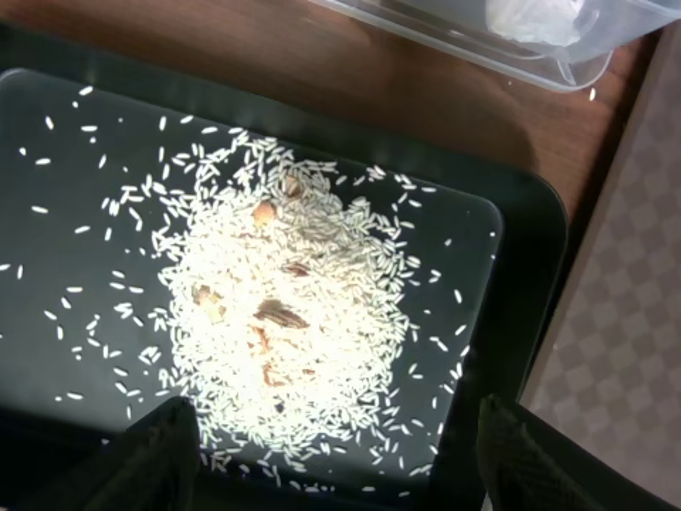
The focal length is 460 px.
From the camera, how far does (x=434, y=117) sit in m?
0.223

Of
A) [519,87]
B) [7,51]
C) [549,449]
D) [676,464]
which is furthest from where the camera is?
[676,464]

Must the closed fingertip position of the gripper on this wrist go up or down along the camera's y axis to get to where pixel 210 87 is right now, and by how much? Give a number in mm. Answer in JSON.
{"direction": "up", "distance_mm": 98}

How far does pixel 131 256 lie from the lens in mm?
215

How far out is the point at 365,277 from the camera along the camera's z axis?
0.728 ft

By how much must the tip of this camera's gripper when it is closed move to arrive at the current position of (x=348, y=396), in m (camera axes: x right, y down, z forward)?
(0.006, 0.036, 0.133)

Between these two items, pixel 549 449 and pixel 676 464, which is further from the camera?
pixel 676 464

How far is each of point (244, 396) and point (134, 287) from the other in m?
0.075

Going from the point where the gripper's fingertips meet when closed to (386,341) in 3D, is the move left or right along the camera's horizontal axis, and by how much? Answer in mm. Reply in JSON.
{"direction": "right", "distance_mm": 25}

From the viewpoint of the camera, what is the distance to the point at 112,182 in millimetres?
212

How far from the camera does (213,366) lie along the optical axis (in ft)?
0.727

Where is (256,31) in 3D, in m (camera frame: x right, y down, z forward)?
(-0.039, -0.104, 0.214)

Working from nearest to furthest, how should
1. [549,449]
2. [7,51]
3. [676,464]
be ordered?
1. [549,449]
2. [7,51]
3. [676,464]

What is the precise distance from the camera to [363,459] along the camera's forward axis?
0.233 metres

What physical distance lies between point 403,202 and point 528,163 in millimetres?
66

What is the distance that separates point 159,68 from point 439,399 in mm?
195

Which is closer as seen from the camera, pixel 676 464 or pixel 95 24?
pixel 95 24

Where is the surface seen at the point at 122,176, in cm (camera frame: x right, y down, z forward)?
(-10.1, -3.7, 21.2)

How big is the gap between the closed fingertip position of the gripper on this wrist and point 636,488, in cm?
5.4

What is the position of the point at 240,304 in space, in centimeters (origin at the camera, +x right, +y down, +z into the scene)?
(-4.7, 2.3, 21.7)

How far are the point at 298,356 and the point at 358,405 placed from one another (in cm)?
4.0

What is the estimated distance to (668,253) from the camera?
0.235m

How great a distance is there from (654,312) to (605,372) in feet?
0.130

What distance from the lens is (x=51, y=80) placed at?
0.675 feet

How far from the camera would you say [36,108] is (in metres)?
0.207

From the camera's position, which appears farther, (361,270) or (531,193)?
(361,270)

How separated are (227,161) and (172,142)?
0.027 m
